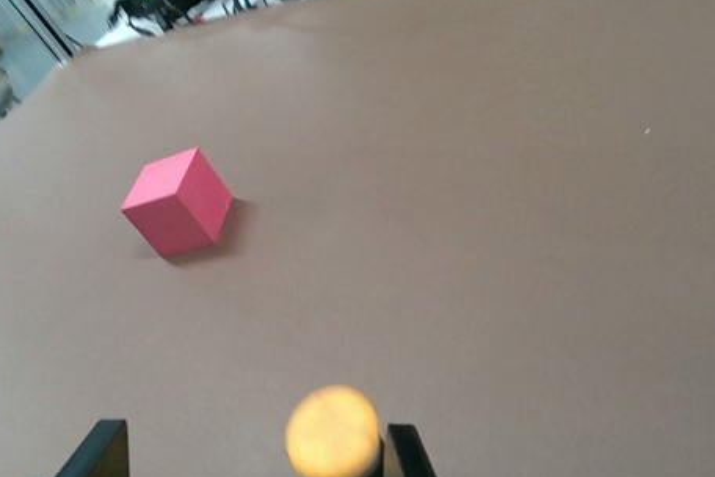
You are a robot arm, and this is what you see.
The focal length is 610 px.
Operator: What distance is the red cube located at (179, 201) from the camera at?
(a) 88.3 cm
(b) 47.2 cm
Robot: b
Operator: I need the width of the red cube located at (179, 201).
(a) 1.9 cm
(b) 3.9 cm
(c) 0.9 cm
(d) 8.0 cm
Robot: d
